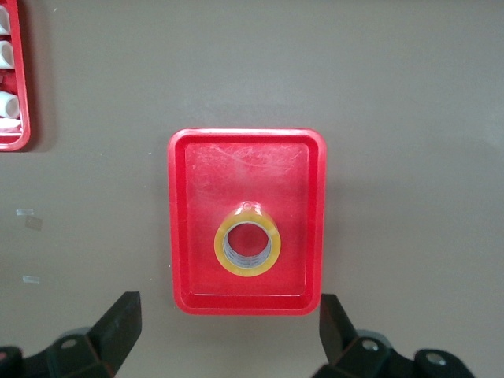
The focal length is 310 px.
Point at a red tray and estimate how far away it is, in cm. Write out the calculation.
Pixel: (223, 169)
Opposite edges: (246, 129), (246, 314)
Size in the image = 314 − 129 = 185 px
True size ≈ 32.8 cm
Distance from the camera = focal length × true size / size in the image = 310 × 32.8 / 185 = 55.0 cm
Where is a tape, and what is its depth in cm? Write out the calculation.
Pixel: (242, 265)
Opposite edges: (224, 267), (271, 219)
Size in the image = √((271 − 224)² + (267 − 219)²) = 67 px
True size ≈ 11.5 cm
Distance from the camera = focal length × true size / size in the image = 310 × 11.5 / 67 = 53.2 cm
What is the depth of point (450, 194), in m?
0.545
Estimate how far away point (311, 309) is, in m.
0.547
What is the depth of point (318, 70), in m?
0.516
